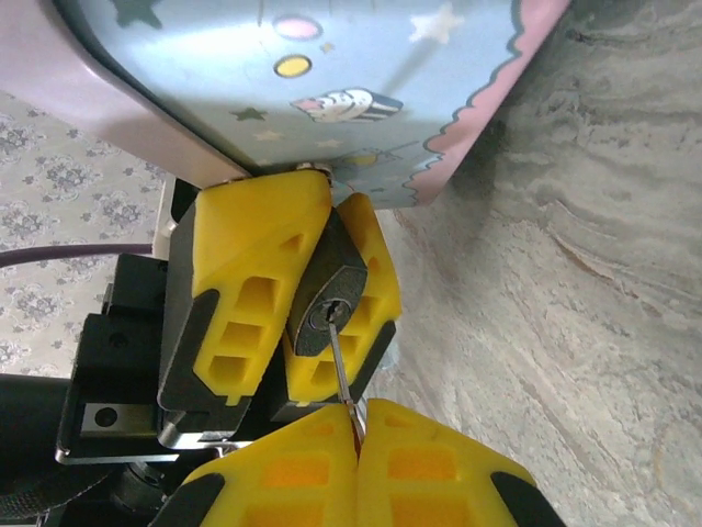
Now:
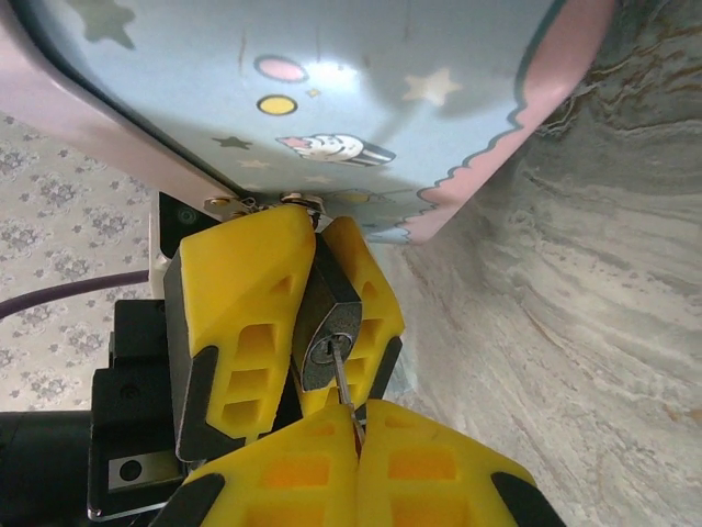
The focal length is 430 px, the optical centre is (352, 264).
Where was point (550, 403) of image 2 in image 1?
[581, 358]
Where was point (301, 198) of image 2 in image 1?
moved
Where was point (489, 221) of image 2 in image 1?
[506, 124]
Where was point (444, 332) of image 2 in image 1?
[435, 287]
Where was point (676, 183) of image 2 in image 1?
out of view
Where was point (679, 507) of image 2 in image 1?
out of view
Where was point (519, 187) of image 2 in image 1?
[557, 59]
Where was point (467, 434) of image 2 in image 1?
[457, 408]
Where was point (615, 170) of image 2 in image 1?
out of view
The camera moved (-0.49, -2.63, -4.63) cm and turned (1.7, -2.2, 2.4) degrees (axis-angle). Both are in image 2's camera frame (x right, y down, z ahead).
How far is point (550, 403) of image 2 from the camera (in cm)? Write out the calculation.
In image 1: (581, 358)
Lens distortion: small
Corrected for the turn = (581, 358) rotated by (-1.7, 2.2, -2.4) degrees = (608, 363)
Parallax in x = 608 - 550 = 58 px
Pixels from centre = 608 - 352 = 256 px
Depth = (focal length * move right - pixels from centre * move ahead) / parallax = (430 * (-0.49) - 256 * (-4.63)) / 58 = (-210.7 - (-1185.28)) / 58 = 974.58 / 58 = 16.8 cm
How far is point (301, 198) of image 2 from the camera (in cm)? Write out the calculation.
In image 1: it moved, so can't triangulate
Depth by eye ≈ 10.8 cm
